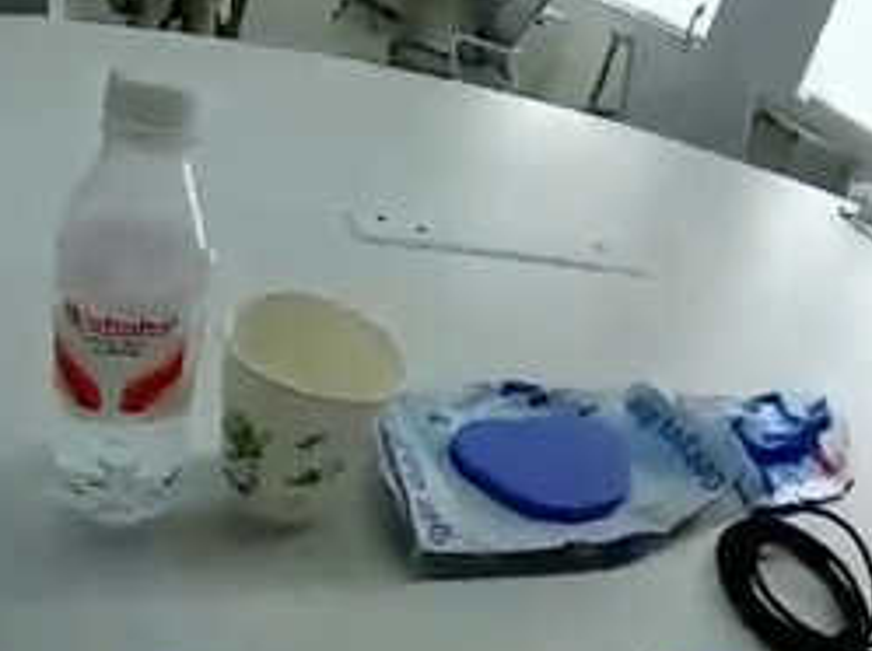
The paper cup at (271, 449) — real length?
That's around 9.3 cm.
